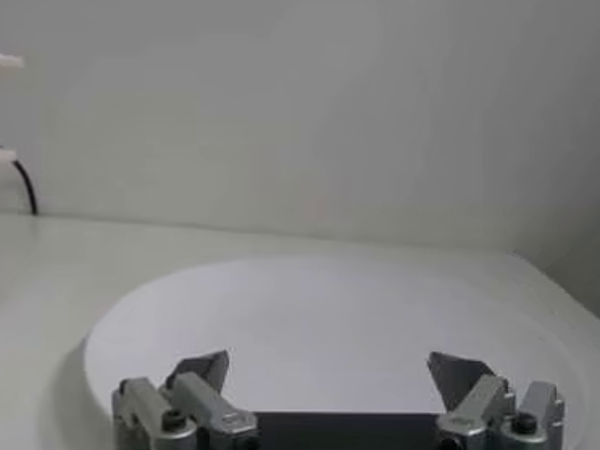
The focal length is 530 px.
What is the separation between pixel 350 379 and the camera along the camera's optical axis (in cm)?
35.4

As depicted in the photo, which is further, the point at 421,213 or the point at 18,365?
the point at 421,213

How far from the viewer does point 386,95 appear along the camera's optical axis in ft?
2.110

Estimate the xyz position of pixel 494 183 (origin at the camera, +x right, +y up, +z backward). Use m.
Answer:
(0.248, 0.053, -0.670)

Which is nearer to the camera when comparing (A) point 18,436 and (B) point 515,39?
(A) point 18,436

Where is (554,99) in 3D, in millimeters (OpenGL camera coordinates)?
(311, 153, -643)

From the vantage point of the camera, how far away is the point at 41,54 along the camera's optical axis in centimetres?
64.3

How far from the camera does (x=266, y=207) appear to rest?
2.231 feet

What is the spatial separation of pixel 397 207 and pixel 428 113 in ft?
0.399

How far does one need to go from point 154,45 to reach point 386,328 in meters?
0.437

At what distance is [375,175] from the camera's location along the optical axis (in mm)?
668

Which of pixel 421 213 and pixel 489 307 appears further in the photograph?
pixel 421 213

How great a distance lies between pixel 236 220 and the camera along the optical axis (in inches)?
26.95

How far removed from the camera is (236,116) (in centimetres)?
65.2

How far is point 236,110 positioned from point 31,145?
264 millimetres

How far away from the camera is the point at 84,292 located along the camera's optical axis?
0.465 metres

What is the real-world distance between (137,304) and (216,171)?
1.029ft

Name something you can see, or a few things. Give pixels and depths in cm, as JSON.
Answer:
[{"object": "plate", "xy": [333, 326], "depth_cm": 42.8}]
